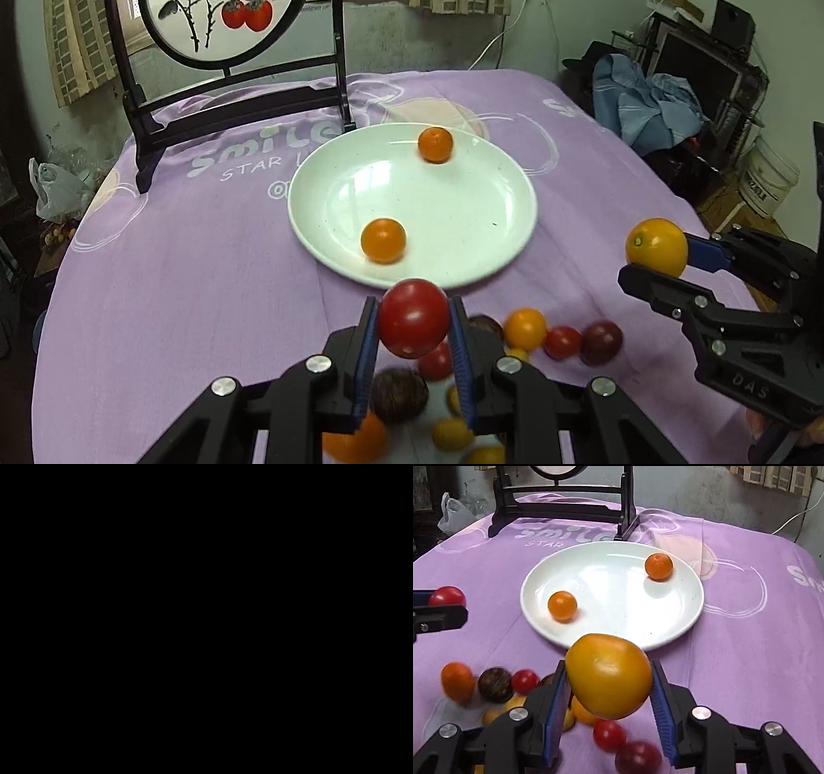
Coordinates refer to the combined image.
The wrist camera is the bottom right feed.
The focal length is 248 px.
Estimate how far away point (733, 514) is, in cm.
96.1
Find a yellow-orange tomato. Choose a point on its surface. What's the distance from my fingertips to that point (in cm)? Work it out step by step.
Where the fingertips would meet: pixel (613, 673), depth: about 12.9 cm
Yellow-orange tomato: pixel (609, 675), depth: about 9.9 cm
Forward = object depth - fingertip depth = 9.9 - 12.9 = -3.0 cm
Right of the fingertips: about -0.2 cm
Down from the fingertips: about -0.8 cm
Distance = sqrt(forward^2 + right^2 + down^2) = sqrt((-3.0)^2 + (-0.2)^2 + (-0.8)^2) = 3.1 cm
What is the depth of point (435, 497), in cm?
119.5
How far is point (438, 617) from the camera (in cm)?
13.2
